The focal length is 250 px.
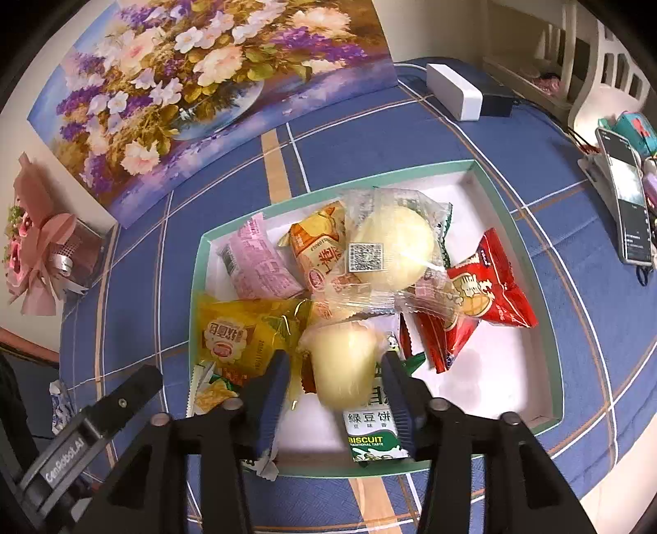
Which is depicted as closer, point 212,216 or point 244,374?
point 244,374

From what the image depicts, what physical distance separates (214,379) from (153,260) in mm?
269

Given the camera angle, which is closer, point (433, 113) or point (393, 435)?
point (393, 435)

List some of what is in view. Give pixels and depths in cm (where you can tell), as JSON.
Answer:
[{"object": "green biscuit pack", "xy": [374, 431], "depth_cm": 13.3}, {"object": "flower painting", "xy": [197, 90]}, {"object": "pink pack", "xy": [257, 263], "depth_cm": 19.7}, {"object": "phone", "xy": [626, 197]}, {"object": "shallow green-rimmed tray", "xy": [493, 197], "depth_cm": 17.5}, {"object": "pale yellow jelly cup", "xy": [343, 370], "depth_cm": 10.3}]

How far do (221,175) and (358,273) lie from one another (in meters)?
0.313

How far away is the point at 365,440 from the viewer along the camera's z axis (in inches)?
5.33

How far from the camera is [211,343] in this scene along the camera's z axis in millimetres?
166

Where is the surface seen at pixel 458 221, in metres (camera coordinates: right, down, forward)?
(0.112, -0.060, 0.198)

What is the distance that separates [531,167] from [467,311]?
0.219m

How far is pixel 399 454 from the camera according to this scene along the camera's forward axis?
0.129 metres

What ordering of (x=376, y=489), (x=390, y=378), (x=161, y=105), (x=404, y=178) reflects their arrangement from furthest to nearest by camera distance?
(x=161, y=105) > (x=404, y=178) > (x=376, y=489) > (x=390, y=378)

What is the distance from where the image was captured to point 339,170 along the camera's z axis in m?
0.258

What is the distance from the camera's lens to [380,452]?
0.436ft

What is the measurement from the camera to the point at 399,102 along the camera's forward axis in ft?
0.914

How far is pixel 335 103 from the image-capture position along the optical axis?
31.5 centimetres

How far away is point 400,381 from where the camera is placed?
0.092m

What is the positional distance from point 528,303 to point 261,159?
0.346 metres

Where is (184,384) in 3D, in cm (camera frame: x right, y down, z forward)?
(-16.0, 10.3, 22.6)
